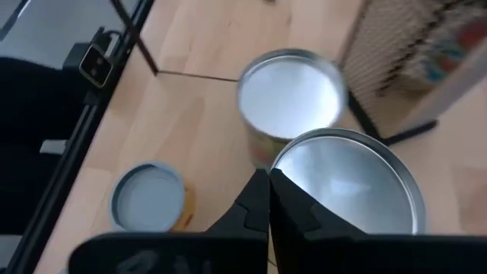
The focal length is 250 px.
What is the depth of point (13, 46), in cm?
125.3
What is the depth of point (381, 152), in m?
0.11
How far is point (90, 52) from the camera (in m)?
0.31
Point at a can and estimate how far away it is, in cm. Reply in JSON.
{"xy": [291, 90], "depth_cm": 15.6}
